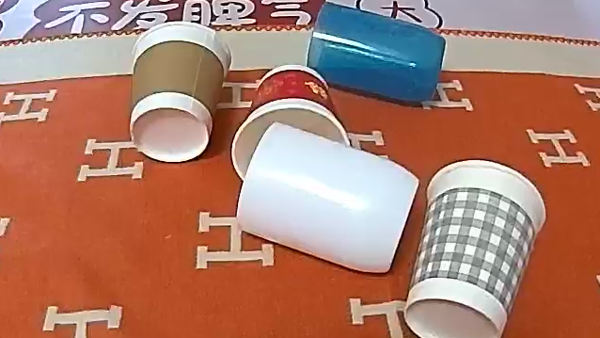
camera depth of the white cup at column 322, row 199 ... 32 centimeters
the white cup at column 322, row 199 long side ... 9 centimeters
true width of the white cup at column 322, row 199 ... 6 centimeters
